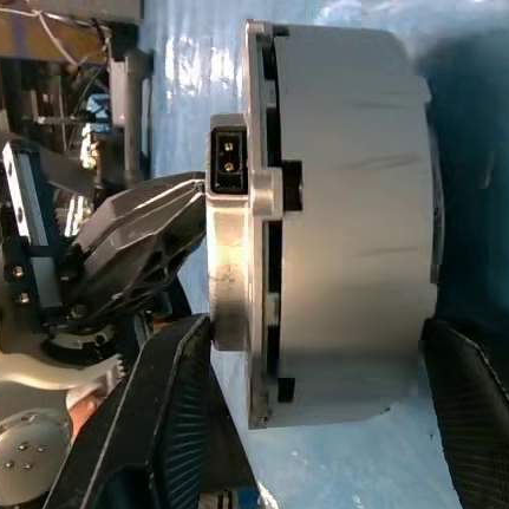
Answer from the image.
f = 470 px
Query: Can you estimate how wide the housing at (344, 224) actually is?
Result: 0.044 meters.
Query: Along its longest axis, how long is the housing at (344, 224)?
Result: 0.085 meters.
